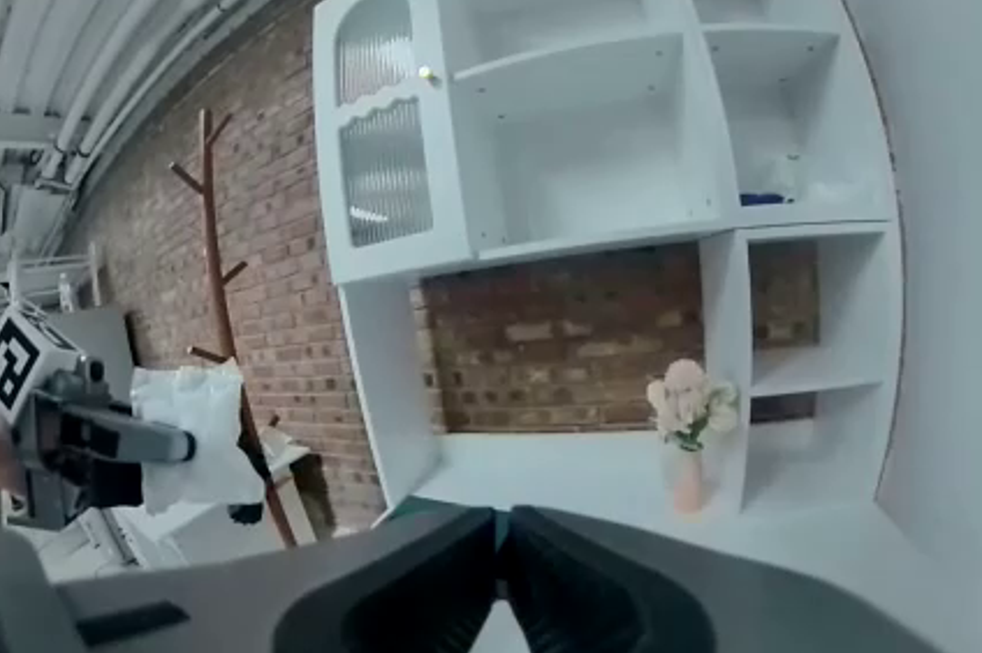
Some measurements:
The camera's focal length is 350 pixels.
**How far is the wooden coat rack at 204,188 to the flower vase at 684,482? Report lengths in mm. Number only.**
1161

